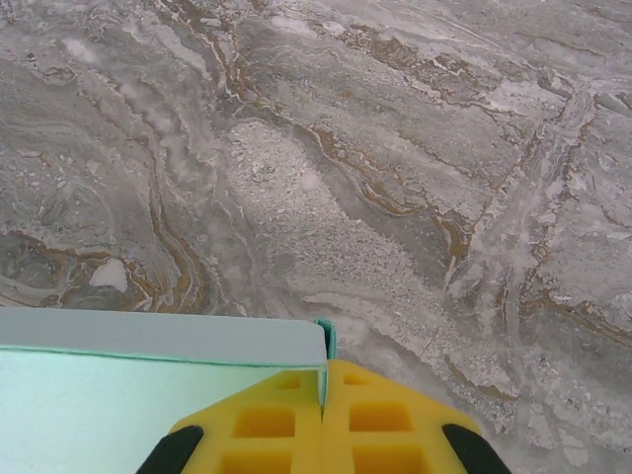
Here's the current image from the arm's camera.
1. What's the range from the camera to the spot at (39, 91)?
Approx. 26.4 centimetres.
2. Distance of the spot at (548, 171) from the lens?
Approx. 24.8 centimetres.
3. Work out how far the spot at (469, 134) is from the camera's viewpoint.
Approx. 25.7 centimetres.
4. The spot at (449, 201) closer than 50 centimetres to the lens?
Yep.
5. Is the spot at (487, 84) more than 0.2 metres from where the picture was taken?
Yep.
